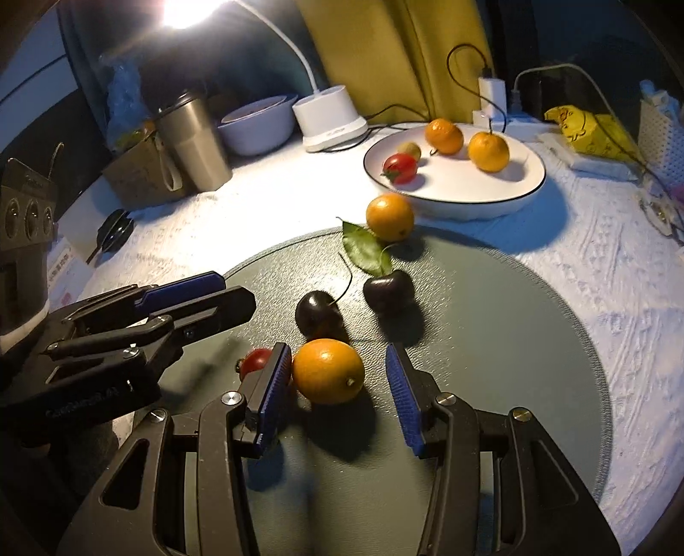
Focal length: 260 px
Should a planner that only sees the left half of the picture be able to grasp the white plate at [462, 188]?
no

If a loop walks image rows from top to bottom, which of the leafed orange at [390, 216] or the orange fruit at [328, 371] does it hit first?
the leafed orange

A robot reported the orange fruit at [328, 371] as the more distant object compared with the leafed orange at [390, 216]. Was that report accurate?
no

